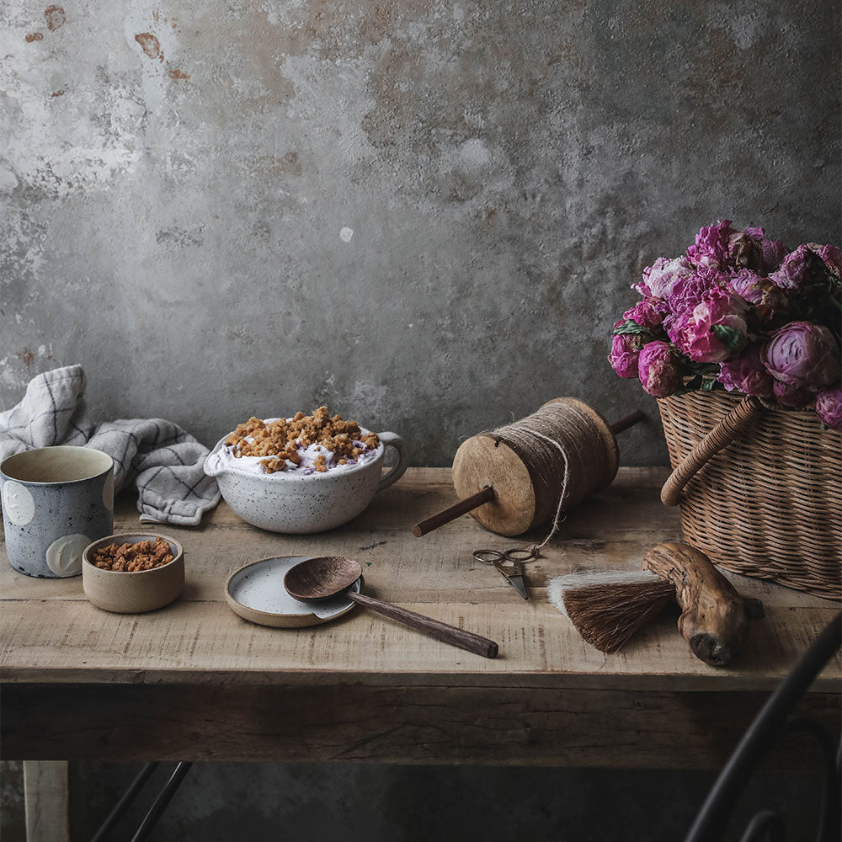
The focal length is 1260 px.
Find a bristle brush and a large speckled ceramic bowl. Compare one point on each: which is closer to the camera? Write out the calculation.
Bristle brush: at (650, 594), depth ≈ 95.9 cm
Large speckled ceramic bowl: at (306, 492), depth ≈ 106.6 cm
Comparison: 95.9 < 106.6
Closer to the camera: bristle brush
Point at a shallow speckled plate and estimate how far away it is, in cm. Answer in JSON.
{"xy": [274, 598], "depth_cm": 99.0}
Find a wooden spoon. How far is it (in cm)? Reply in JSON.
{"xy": [346, 574], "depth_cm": 100.4}
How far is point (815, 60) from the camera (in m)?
1.15
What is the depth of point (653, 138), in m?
1.18
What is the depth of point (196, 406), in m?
1.28
